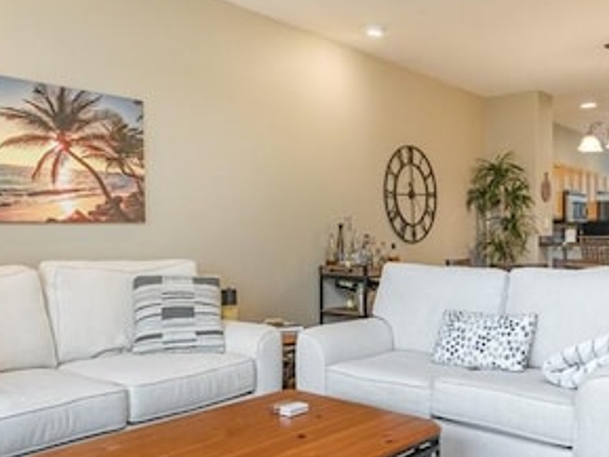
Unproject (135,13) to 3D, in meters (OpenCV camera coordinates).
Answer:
(-0.99, -1.26, 3.73)

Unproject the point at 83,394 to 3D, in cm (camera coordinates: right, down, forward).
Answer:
(-87, 66, 243)

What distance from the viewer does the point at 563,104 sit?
302 inches

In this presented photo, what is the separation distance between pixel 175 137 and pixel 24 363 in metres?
1.69

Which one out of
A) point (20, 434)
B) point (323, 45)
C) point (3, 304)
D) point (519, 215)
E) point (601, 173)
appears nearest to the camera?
point (20, 434)

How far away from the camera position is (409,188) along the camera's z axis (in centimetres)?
602

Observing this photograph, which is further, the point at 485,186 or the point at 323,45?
the point at 485,186

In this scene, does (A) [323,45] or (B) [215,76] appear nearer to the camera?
(B) [215,76]

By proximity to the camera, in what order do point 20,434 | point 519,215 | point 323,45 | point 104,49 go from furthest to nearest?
point 519,215
point 323,45
point 104,49
point 20,434

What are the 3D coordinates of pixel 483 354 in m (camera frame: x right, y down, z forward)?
(0.84, 0.60, 3.01)

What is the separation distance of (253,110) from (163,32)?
848 millimetres

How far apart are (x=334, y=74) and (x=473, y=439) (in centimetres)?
329

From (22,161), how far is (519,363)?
264cm

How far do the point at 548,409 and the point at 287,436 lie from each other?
107 centimetres

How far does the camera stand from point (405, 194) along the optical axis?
19.6 feet

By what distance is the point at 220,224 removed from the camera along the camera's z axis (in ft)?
13.8

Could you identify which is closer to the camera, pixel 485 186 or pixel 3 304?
pixel 3 304

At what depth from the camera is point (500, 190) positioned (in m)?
6.72

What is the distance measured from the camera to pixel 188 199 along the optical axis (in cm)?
401

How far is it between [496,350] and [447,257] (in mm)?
3645

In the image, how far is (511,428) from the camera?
2554mm

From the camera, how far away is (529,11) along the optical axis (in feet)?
14.7

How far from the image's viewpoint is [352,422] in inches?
88.2
